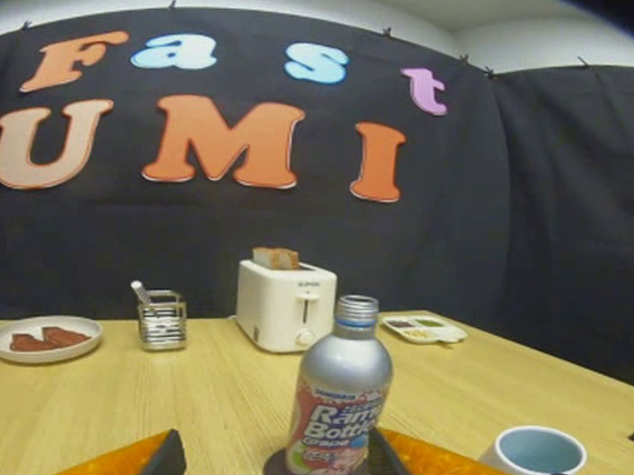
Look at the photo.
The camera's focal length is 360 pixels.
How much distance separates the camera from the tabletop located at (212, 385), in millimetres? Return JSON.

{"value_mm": 364}

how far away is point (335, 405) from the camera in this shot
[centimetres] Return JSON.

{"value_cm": 19.9}

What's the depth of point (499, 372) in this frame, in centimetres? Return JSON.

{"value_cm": 47.8}

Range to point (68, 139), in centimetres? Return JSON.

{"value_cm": 55.0}

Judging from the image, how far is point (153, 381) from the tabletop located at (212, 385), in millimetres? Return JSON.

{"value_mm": 71}

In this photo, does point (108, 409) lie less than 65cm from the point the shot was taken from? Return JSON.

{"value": true}

